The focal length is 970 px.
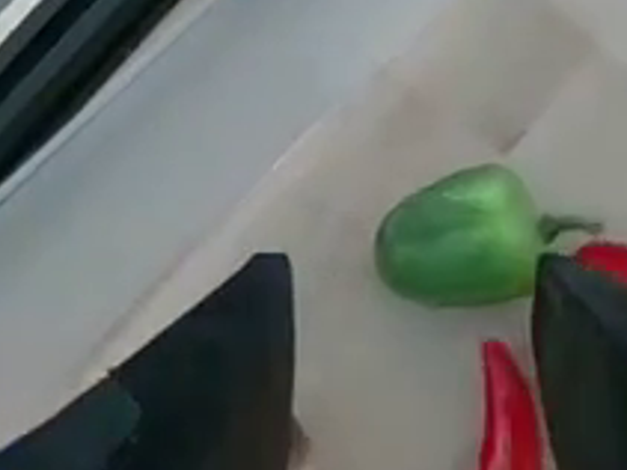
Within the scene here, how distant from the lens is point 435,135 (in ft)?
0.771

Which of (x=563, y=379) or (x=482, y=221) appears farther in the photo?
(x=482, y=221)

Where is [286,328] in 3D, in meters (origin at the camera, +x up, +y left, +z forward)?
(-0.009, 0.002, 0.093)

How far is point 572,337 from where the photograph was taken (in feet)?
0.304

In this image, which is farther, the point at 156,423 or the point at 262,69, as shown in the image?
the point at 262,69

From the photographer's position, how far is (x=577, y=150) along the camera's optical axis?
0.743ft

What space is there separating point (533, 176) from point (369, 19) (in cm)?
5.9

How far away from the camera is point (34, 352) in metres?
0.233

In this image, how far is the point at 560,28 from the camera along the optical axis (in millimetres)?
233

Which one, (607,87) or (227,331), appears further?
(607,87)

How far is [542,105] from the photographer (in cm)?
23.1

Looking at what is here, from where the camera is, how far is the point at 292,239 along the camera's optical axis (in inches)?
9.33

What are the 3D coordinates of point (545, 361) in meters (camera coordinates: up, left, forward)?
(-0.013, -0.024, 0.102)

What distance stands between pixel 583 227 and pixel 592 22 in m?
0.052

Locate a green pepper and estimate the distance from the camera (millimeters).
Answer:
(456,236), 201 millimeters

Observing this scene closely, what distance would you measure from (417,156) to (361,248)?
2.6 cm

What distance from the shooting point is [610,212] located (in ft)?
0.728

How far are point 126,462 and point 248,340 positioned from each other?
0.069 ft
